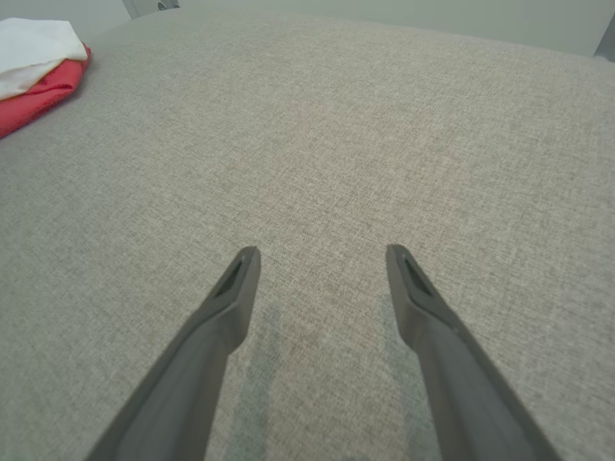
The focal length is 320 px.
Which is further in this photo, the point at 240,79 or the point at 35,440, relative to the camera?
the point at 240,79

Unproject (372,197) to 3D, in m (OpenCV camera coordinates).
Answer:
(0.033, -0.016, 0.158)

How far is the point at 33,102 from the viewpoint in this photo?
0.273 meters

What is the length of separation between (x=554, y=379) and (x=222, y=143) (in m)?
0.201

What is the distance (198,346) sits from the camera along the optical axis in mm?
69

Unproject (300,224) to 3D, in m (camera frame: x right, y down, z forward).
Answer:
(-0.003, -0.003, 0.155)

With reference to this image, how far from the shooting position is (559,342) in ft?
0.353

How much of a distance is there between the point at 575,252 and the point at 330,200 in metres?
0.107

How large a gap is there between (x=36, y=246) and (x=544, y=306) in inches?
10.14

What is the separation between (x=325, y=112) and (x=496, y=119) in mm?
103

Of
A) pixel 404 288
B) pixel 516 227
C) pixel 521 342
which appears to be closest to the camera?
pixel 404 288

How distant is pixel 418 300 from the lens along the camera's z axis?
82mm

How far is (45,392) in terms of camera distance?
0.134 m

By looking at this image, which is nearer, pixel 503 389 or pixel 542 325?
pixel 503 389

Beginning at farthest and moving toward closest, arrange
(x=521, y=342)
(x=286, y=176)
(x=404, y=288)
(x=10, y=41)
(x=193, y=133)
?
(x=10, y=41) → (x=193, y=133) → (x=286, y=176) → (x=521, y=342) → (x=404, y=288)

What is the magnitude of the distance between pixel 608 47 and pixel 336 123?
531 millimetres

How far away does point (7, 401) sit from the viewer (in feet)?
0.449

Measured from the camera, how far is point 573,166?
0.500 feet

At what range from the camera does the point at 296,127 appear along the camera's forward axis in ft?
0.662

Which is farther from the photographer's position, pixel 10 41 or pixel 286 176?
pixel 10 41

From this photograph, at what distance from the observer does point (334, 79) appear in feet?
0.762

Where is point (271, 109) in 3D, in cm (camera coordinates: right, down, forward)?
(-2.5, -8.3, 21.8)

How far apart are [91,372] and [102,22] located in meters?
0.930
